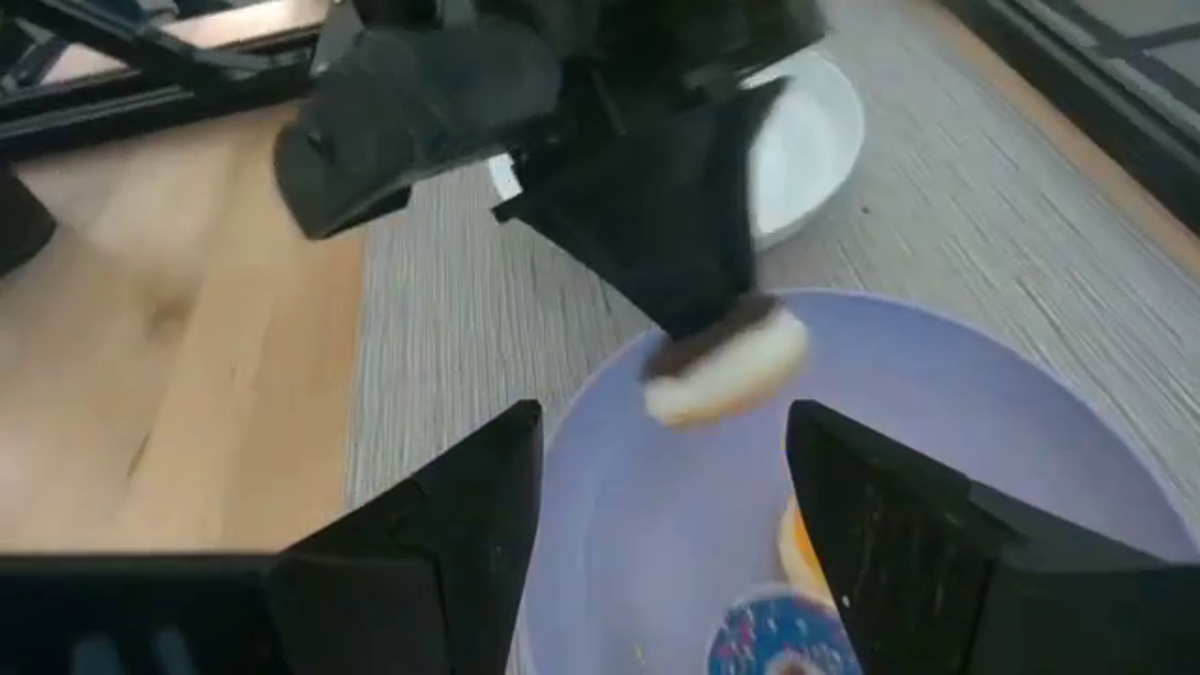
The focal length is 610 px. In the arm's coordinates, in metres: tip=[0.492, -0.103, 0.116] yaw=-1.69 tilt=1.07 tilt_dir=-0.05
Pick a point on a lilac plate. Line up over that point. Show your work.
Lilac plate: pixel (664, 499)
Going straight down, the gripper lands at: (675, 627)
Gap right in the picture ≈ 0.000 m
Gap up in the picture ≈ 0.043 m
Picture right, in the arm's axes = (cos(yaw), sin(yaw)) = (cos(-1.69), sin(-1.69)) = (-0.119, -0.993)
Picture up, in the arm's axes = (-sin(yaw), cos(yaw)) = (0.993, -0.119)
Move = gap right × picture right + gap up × picture up = 0.000 × (-0.119, -0.993) + 0.043 × (0.993, -0.119) = (0.043, -0.005) m
New position = tip + move = (0.492, -0.103) + (0.043, -0.005) = (0.535, -0.108) m
Length of the move = √(0.043² + (-0.005)²) = 0.043 m
Already lined up (within 0.02 m)? 0.043 ≥ 0.02, so no
